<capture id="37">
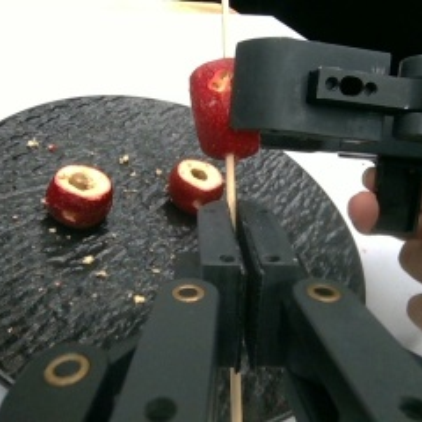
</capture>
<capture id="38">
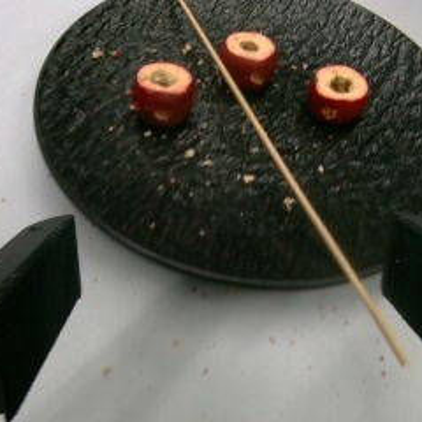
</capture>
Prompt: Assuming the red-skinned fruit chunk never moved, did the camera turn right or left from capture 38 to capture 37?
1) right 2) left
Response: 1)

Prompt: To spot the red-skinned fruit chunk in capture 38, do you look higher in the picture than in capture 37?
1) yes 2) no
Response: 1)

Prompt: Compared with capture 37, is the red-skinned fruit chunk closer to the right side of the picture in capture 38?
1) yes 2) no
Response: 1)

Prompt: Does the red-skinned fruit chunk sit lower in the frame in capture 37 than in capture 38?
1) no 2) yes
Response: 2)

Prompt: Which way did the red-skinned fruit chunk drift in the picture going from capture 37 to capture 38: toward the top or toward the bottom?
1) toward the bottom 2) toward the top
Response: 2)

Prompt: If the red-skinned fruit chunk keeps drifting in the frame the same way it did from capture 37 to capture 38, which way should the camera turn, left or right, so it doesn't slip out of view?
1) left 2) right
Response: 2)

